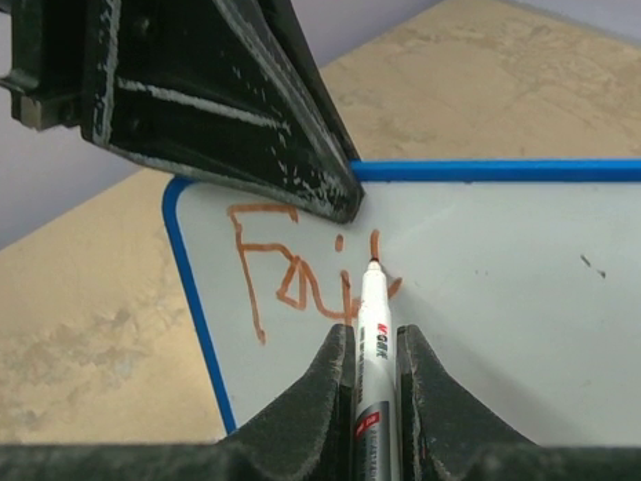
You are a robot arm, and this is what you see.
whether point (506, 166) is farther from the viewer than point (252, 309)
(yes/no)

no

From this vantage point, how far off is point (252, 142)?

19.2 centimeters

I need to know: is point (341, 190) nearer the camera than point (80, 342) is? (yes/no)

yes

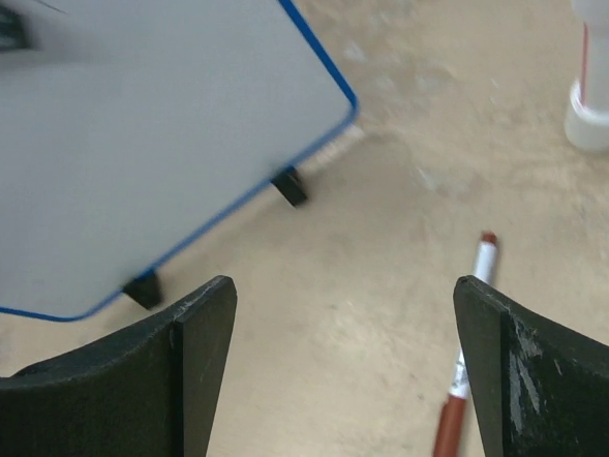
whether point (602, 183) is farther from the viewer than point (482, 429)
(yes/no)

yes

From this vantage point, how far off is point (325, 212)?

33.7 centimeters

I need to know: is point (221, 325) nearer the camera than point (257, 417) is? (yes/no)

yes

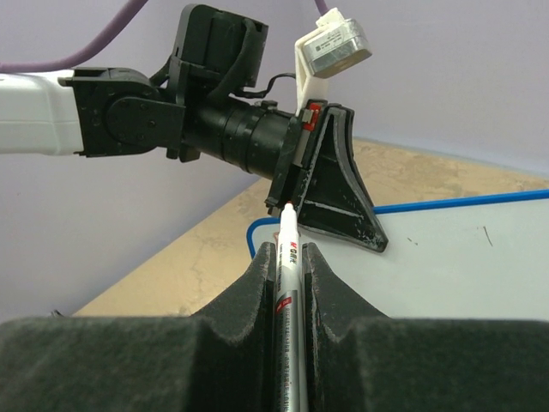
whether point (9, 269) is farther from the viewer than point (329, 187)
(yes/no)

yes

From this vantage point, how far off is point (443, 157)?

73.3 centimeters

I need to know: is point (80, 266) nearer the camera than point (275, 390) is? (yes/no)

no

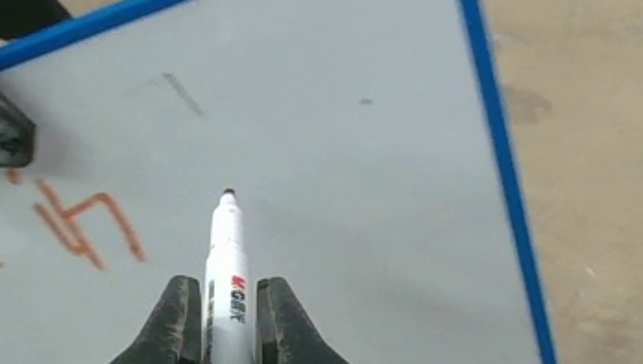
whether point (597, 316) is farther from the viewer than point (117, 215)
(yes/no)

yes

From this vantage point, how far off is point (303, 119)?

24.1 centimeters

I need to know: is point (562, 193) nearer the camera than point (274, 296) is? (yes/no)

no

